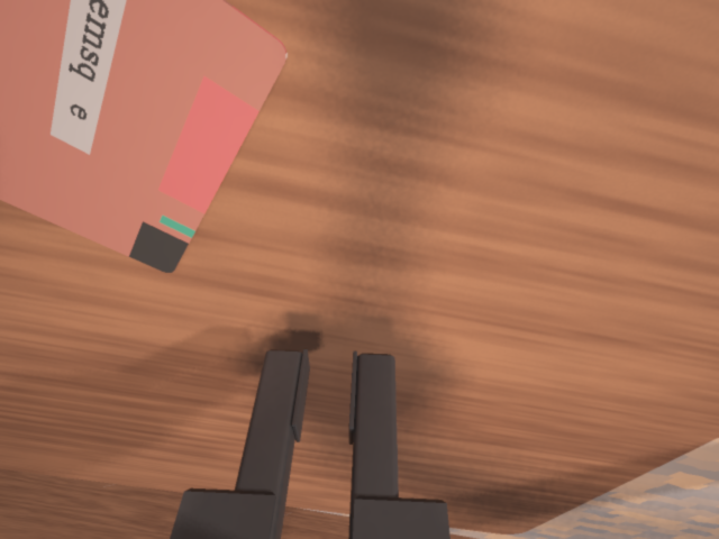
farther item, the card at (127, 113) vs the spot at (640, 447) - the spot at (640, 447)
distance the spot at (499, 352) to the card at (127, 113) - 14 centimeters
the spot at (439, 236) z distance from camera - 12 centimeters
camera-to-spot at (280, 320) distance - 15 centimeters
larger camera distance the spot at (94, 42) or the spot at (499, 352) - the spot at (499, 352)
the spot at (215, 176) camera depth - 11 centimeters
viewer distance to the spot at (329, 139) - 10 centimeters
